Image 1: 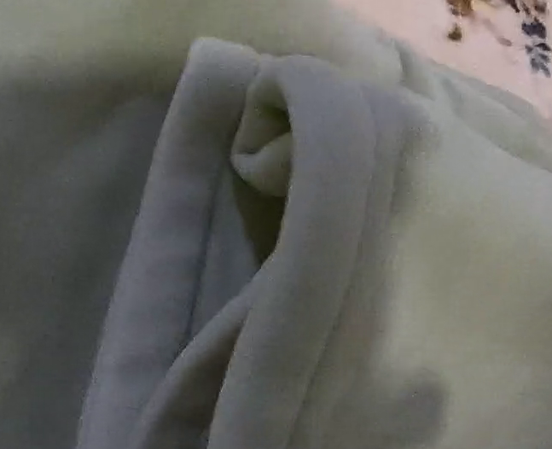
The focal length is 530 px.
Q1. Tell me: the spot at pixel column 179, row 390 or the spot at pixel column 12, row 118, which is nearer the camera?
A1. the spot at pixel column 179, row 390

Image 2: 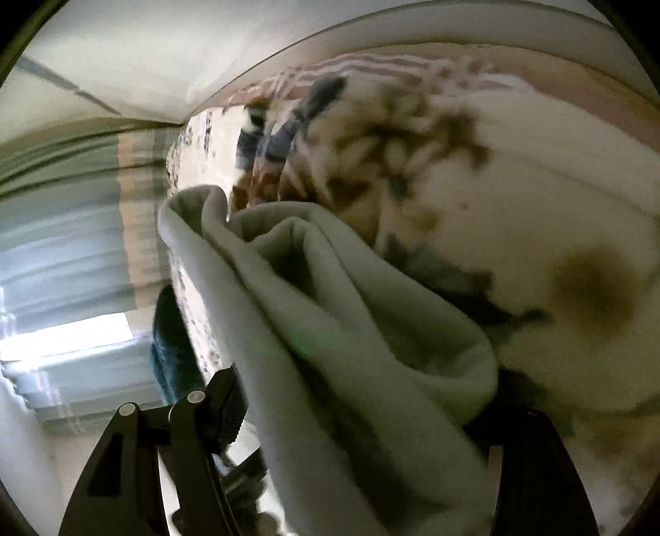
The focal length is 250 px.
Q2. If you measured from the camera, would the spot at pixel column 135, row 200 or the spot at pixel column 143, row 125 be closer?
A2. the spot at pixel column 143, row 125

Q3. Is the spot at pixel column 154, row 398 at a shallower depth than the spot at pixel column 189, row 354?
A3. no

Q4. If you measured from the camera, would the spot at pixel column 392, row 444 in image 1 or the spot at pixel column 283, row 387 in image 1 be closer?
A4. the spot at pixel column 283, row 387 in image 1

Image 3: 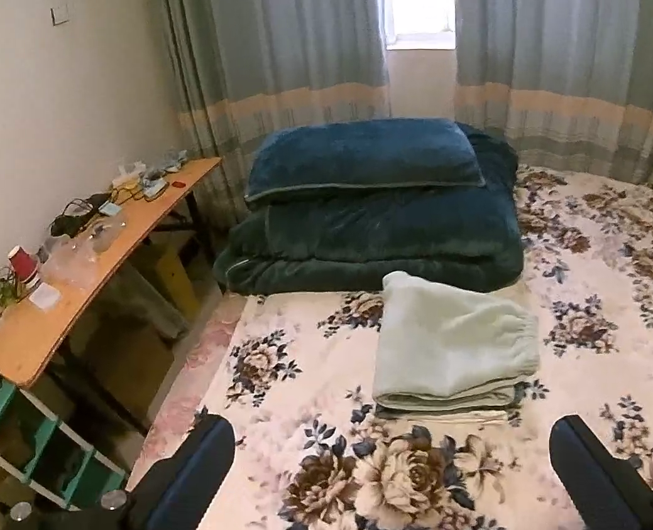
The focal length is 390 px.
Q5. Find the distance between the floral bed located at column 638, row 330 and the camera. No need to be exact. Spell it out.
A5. seventy-two centimetres

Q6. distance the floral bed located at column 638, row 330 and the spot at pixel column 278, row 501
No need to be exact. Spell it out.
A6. ninety-three centimetres

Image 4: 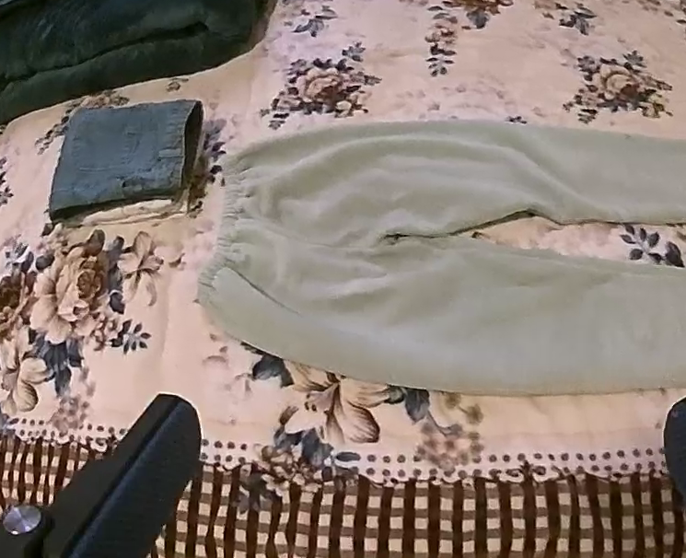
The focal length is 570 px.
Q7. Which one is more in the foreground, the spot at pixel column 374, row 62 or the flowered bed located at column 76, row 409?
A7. the flowered bed located at column 76, row 409

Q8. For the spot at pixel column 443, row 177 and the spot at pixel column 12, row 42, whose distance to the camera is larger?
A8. the spot at pixel column 12, row 42

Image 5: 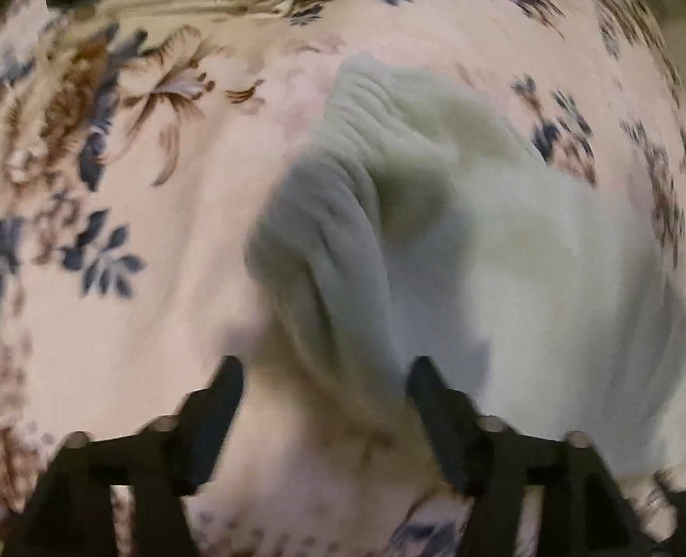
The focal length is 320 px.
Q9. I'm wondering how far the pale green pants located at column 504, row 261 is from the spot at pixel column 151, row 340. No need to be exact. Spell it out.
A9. twenty-four centimetres

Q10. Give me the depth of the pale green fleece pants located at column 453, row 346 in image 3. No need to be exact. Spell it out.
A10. sixty-one centimetres

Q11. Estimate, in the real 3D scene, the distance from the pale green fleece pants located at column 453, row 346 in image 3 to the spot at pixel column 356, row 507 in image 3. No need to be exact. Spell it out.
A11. thirty-two centimetres

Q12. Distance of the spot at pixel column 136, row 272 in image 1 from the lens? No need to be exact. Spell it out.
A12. thirteen centimetres

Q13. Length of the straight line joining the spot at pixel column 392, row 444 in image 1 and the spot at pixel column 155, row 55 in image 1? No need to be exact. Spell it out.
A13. thirteen centimetres

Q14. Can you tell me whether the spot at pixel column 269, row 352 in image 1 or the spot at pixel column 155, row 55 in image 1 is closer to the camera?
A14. the spot at pixel column 269, row 352 in image 1

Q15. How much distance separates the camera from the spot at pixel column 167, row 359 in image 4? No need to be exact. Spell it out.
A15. eighty-four centimetres

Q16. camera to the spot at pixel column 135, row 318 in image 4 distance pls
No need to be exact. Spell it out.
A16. eighty-nine centimetres

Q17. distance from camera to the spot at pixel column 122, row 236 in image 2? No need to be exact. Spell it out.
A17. one hundred nineteen centimetres

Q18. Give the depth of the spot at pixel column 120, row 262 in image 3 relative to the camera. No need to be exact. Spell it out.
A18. one hundred four centimetres

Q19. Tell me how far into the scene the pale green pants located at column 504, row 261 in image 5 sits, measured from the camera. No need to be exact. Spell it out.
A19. nineteen centimetres

